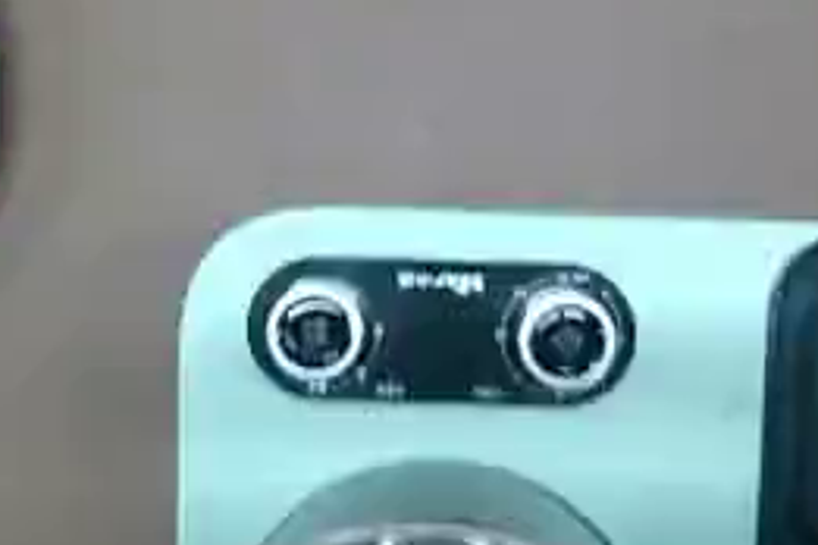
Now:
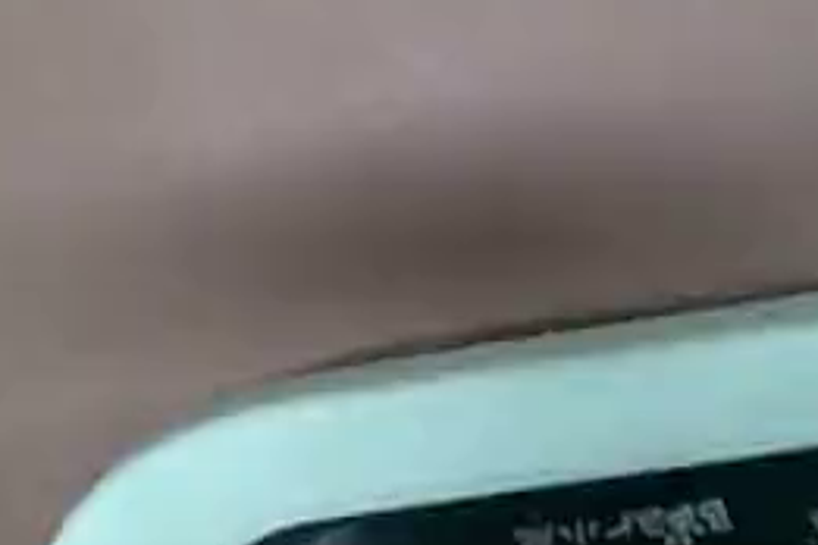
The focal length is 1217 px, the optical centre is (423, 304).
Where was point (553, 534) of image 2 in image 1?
[413, 278]
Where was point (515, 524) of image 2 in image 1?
[398, 272]
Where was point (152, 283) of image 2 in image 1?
[251, 169]
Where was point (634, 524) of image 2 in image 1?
[445, 280]
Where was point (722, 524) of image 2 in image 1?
[479, 287]
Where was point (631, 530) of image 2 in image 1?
[443, 283]
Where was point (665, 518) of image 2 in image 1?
[458, 280]
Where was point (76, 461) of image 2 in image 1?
[198, 247]
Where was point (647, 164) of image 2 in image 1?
[486, 155]
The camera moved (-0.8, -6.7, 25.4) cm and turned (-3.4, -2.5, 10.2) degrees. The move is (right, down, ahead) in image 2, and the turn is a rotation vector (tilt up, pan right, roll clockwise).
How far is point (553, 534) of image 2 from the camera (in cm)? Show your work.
In image 1: (413, 278)
Lens distortion: small
Corrected for the turn = (413, 278) rotated by (3.4, 2.5, -10.2) degrees = (455, 203)
Parallax in y = 203 - 534 = -331 px
Pixels from centre = 203 - 304 = -101 px
Depth = (focal length * move down - pixels from centre * move ahead) / parallax = (1217 * (-6.7) - (-101) * 25.4) / (-331) = (-8153.9 - (-2565.4)) / (-331) = -5588.5 / (-331) = 16.9 cm
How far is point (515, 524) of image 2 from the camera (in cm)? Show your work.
In image 1: (398, 272)
Lens distortion: small
Corrected for the turn = (398, 272) rotated by (3.4, 2.5, -10.2) degrees = (439, 200)
Parallax in y = 200 - 524 = -324 px
Pixels from centre = 200 - 304 = -104 px
Depth = (focal length * move down - pixels from centre * move ahead) / parallax = (1217 * (-6.7) - (-104) * 25.4) / (-324) = (-8153.9 - (-2641.6)) / (-324) = -5512.3 / (-324) = 17.0 cm
